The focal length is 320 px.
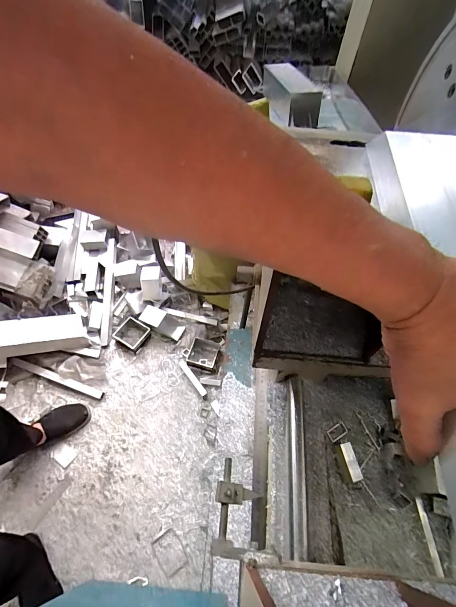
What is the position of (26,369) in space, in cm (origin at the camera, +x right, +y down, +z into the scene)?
(-72.5, 23.8, 116.6)

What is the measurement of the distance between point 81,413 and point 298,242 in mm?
1143

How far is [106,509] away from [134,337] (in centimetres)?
56.2

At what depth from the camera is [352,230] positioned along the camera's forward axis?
163 mm

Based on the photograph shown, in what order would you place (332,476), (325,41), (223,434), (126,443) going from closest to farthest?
(332,476)
(223,434)
(126,443)
(325,41)

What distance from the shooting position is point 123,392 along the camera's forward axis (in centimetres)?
116.2

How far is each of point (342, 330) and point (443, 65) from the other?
0.359m

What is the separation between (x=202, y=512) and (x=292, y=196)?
1082 mm

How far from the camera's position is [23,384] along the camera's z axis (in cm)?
114.8

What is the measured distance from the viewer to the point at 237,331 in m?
1.003

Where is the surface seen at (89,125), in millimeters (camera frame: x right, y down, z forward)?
(-53, -68, 124)

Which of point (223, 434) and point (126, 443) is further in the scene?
point (126, 443)

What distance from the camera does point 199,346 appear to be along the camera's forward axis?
125.1cm

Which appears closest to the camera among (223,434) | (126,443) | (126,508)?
(223,434)

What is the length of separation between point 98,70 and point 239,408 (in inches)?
32.56

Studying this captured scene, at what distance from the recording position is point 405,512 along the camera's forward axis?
57.1 cm

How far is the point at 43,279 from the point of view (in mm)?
1232

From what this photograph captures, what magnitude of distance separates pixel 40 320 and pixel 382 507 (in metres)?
1.175

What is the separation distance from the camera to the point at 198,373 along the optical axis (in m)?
1.191

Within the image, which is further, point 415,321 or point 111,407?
point 111,407

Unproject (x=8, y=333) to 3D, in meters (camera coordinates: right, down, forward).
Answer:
(-0.754, 0.101, 1.110)

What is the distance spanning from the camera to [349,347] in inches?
20.00

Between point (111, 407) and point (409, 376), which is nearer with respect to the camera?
point (409, 376)
